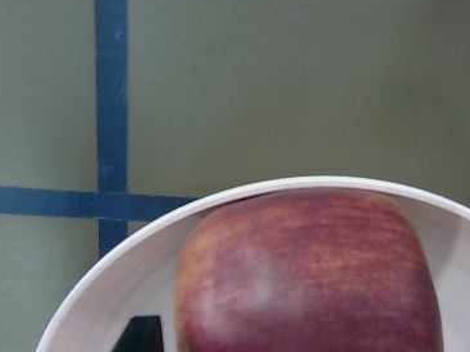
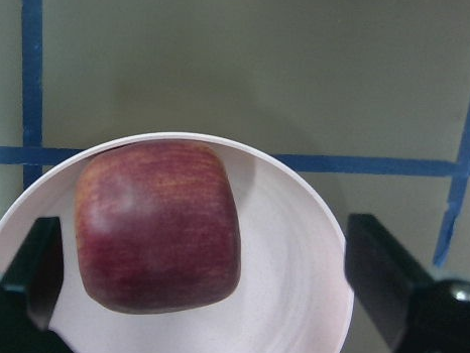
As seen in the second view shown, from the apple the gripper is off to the right.
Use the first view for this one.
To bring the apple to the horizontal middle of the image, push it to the left.
